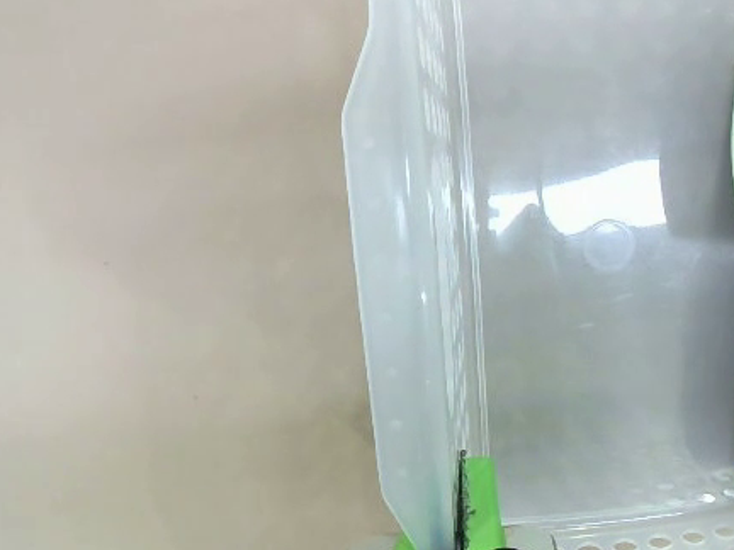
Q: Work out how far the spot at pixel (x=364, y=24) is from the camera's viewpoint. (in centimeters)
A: 16.5
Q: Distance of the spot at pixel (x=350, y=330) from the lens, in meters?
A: 0.182
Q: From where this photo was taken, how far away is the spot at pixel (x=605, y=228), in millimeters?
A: 164
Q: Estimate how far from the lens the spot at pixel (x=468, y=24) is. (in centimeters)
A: 16.0
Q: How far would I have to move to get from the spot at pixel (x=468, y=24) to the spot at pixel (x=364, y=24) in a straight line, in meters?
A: 0.029
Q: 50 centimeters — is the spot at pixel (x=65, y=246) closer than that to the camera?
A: Yes
